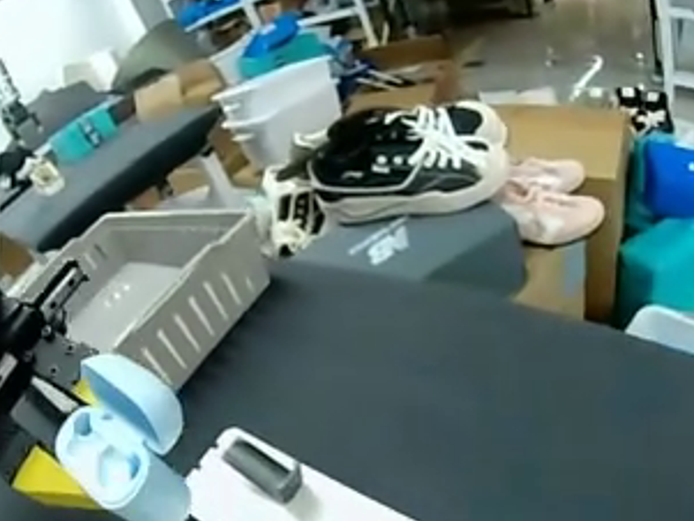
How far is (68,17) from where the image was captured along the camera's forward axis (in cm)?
391.4

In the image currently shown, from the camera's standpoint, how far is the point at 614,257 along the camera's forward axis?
39.40 inches

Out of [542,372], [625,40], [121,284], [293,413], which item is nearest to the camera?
[542,372]

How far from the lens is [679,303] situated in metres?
1.005

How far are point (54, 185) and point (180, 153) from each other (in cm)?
57.4

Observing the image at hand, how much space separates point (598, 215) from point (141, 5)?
5192 mm

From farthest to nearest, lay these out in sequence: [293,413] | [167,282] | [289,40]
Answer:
[289,40], [167,282], [293,413]

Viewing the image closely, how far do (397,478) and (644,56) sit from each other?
12.283ft

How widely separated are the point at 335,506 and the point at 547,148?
0.988 m

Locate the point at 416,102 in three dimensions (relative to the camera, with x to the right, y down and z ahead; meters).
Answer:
(0.310, -0.753, 2.190)

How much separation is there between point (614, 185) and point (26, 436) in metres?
1.021

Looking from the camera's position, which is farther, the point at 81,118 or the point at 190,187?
the point at 190,187

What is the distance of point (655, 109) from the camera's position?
1255mm

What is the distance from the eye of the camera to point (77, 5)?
394.9 cm

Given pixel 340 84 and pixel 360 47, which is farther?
pixel 360 47

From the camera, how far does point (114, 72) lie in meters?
4.305

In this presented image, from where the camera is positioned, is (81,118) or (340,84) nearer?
(81,118)

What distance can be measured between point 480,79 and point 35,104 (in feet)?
12.575

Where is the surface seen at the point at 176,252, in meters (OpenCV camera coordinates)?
(-0.207, -0.016, 0.572)

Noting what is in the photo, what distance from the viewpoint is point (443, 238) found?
0.669 metres

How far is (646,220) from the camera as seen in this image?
41.93 inches

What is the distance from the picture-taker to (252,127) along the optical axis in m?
1.695

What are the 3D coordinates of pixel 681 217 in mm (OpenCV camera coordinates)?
(815, -153, 1004)
